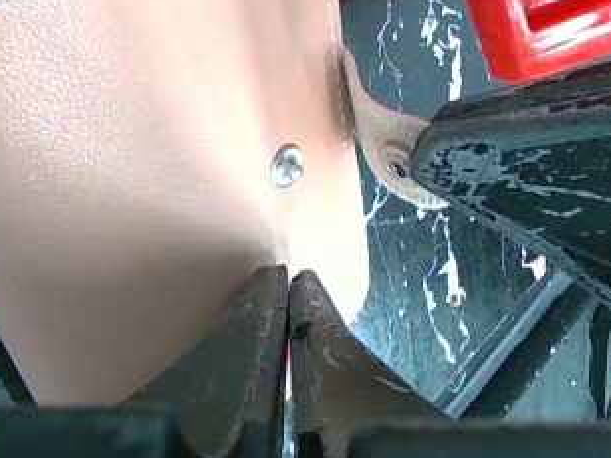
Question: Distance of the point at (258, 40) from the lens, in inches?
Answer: 4.9 in

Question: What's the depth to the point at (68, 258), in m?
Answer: 0.112 m

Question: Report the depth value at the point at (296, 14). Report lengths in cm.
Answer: 13.2 cm

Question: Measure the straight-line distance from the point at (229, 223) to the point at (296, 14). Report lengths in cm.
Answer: 3.8 cm

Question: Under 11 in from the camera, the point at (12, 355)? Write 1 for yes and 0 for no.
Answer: 1

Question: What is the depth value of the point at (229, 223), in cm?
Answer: 13.0 cm

